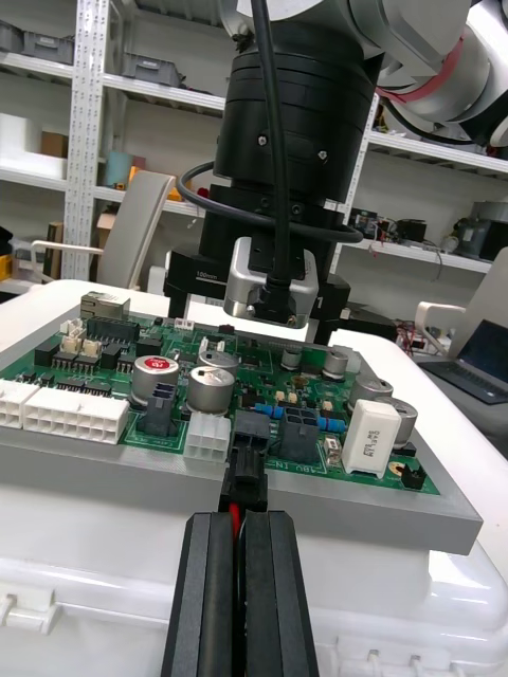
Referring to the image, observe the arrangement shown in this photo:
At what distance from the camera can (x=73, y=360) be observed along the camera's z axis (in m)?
0.188

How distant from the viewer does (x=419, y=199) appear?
9.604 feet

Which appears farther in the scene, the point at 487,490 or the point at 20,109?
the point at 20,109

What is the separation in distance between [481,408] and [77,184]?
226.4 cm

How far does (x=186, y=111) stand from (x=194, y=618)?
2.991 m

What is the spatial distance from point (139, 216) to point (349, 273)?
2.109 metres

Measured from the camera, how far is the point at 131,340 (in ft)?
0.738

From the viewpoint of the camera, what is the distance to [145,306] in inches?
30.88

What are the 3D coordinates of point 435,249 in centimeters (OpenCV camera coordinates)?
(121.5, -57.8, 271.4)

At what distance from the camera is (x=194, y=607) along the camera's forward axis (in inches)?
3.14

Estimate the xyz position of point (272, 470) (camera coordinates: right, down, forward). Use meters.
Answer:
(0.007, 0.043, 0.135)

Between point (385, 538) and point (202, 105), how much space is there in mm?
2496

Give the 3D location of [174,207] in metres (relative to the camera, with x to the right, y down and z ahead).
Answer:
(-0.442, -0.749, 2.401)

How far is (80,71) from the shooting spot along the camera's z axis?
7.051 feet

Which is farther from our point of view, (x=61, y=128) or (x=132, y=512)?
(x=61, y=128)

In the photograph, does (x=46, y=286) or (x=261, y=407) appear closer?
(x=261, y=407)

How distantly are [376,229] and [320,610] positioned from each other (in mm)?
2530

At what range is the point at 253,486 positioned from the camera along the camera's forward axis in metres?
0.114

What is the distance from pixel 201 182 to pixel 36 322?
241.6 cm

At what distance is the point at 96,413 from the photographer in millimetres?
135

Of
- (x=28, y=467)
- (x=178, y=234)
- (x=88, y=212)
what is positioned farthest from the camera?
(x=178, y=234)

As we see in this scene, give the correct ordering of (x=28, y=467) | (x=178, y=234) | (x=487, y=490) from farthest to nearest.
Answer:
(x=178, y=234), (x=487, y=490), (x=28, y=467)

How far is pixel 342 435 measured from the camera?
16.5cm
